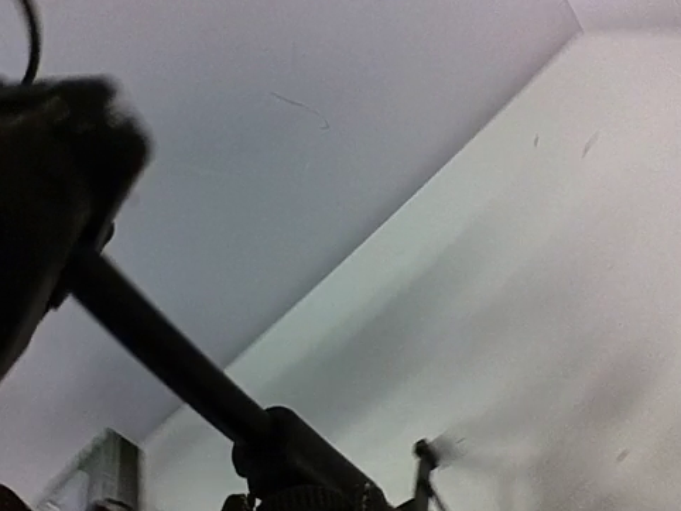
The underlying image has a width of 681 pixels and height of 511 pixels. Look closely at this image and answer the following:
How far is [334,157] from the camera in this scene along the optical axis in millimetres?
469

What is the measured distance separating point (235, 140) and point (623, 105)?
35.0 cm

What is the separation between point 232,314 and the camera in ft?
1.585

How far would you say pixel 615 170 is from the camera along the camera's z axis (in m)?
0.319

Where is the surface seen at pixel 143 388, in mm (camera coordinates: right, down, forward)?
(-210, 143, 477)

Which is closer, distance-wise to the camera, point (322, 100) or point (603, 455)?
point (603, 455)

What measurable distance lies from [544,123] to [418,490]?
1.128 feet

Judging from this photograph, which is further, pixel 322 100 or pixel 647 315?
pixel 322 100

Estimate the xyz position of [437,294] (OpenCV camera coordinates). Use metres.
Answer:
(0.073, 0.029, 0.362)

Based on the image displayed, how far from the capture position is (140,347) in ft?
0.295

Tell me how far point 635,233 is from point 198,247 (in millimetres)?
371

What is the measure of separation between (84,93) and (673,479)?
0.799 feet

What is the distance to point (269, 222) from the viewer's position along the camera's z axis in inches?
18.39

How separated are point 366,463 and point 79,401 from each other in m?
0.343

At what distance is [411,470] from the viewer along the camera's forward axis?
264 millimetres

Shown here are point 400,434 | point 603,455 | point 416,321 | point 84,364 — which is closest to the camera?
point 603,455

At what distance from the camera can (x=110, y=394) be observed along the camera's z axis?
467 millimetres

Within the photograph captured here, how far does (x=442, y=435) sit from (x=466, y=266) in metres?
0.139

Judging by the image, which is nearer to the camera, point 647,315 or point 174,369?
point 174,369

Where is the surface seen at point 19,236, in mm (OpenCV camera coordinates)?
(-48, -3, 61)

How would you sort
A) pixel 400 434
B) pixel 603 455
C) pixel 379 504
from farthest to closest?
pixel 400 434 → pixel 603 455 → pixel 379 504

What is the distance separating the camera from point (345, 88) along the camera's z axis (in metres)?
0.452

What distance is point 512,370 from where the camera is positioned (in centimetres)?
27.0
